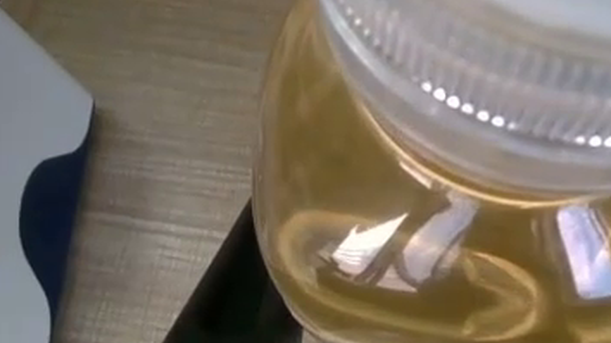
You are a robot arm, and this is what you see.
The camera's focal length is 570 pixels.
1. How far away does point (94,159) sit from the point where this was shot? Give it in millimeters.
221 mm.
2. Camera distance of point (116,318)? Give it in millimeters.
196 mm.
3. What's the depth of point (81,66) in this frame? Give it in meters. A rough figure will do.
0.24 m.
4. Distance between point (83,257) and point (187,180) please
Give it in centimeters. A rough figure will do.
4 cm.
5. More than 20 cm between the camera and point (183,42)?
Yep.
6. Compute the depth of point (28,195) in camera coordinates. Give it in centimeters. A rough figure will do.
18 cm.
